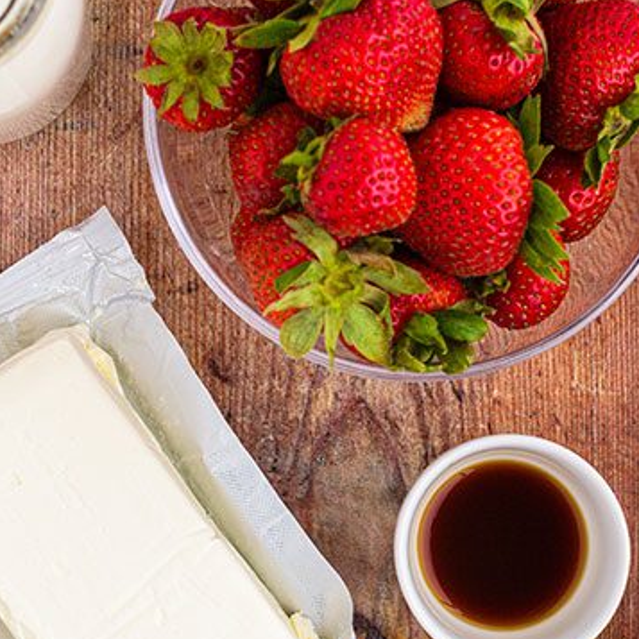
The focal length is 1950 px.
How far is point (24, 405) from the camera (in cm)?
53.2
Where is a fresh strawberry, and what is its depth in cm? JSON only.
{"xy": [360, 49], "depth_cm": 45.8}
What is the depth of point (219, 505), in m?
0.56
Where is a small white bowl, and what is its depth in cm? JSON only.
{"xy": [580, 598], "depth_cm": 55.8}
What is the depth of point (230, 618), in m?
0.54
